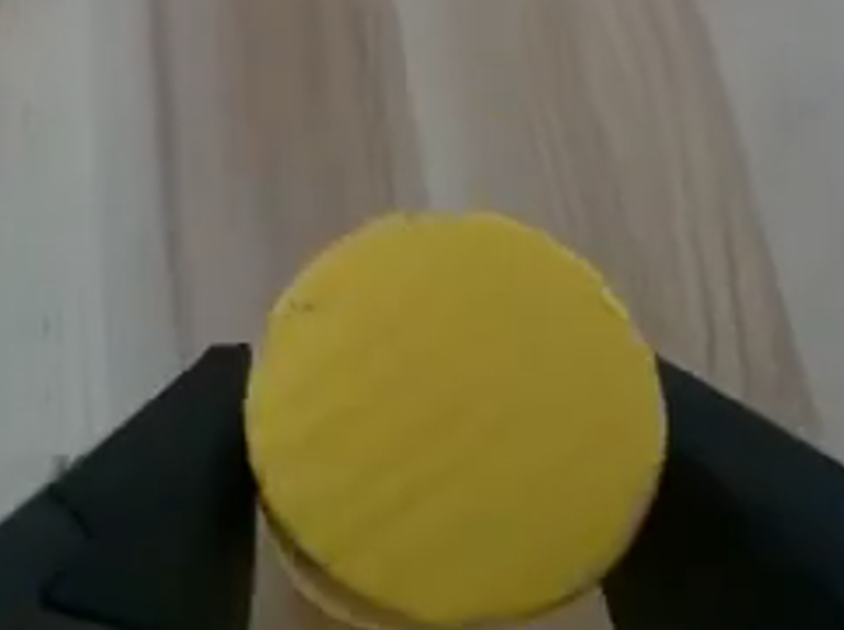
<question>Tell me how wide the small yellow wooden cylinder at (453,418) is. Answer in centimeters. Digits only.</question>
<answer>3.0</answer>
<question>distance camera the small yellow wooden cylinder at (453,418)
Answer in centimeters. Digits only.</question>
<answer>8.0</answer>
